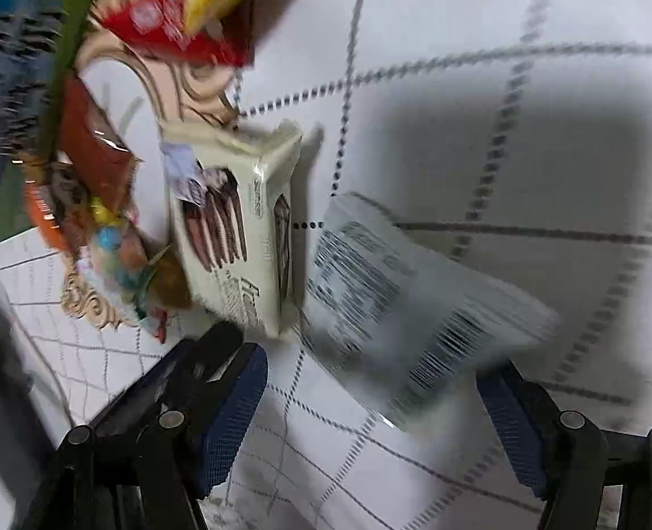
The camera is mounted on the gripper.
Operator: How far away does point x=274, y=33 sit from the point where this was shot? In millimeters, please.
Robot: 111
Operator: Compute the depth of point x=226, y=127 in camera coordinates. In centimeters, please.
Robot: 14.1
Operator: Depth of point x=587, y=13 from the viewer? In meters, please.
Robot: 0.054
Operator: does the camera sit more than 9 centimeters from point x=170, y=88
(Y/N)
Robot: Y
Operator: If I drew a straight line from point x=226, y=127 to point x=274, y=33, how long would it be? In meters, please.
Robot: 0.046
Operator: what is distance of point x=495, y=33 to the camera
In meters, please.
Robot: 0.074
